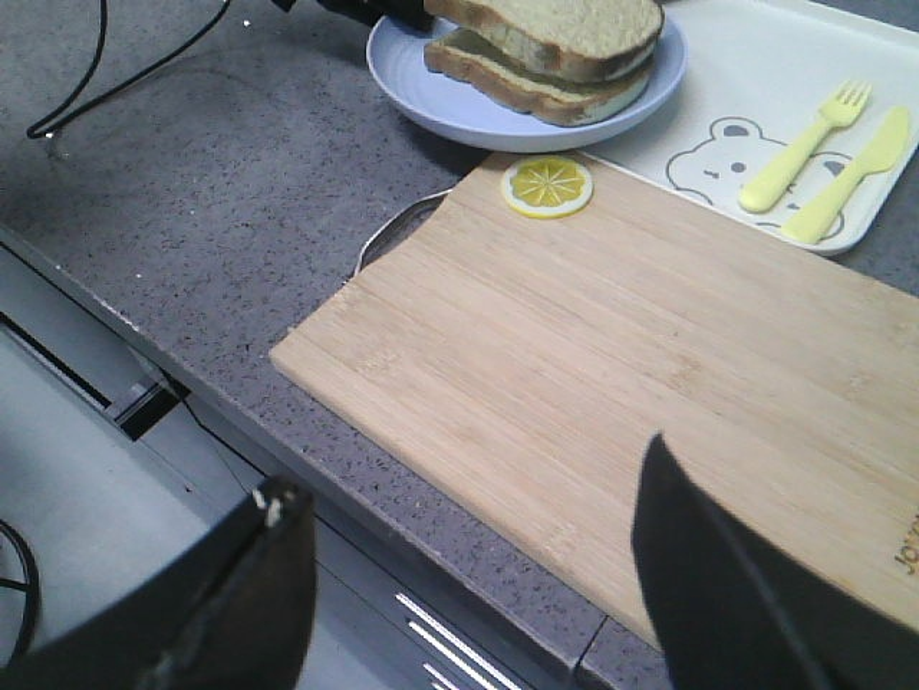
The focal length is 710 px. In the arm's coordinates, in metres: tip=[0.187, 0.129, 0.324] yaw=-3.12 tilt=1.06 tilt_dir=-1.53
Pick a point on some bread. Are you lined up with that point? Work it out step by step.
Bread: at (461, 53)
Going straight down, the gripper lands: below the image
Gap right in the image ≈ -0.003 m
Gap up in the image ≈ 0.421 m
Image right, in the arm's axes = (cos(yaw), sin(yaw)) = (cos(-3.12), sin(-3.12)) = (-1.000, -0.022)
Image up, in the arm's axes = (-sin(yaw), cos(yaw)) = (0.022, -1.000)
Move = gap right × image right + gap up × image up = -0.003 × (-1.000, -0.022) + 0.421 × (0.022, -1.000) = (0.012, -0.421) m
Target = tip + move = (0.187, 0.129) + (0.012, -0.421) = (0.199, -0.292) m
Length of the move = √(0.012² + (-0.421)²) = 0.421 m
Lined up (within 0.02 m)? 0.421 ≥ 0.02, so no
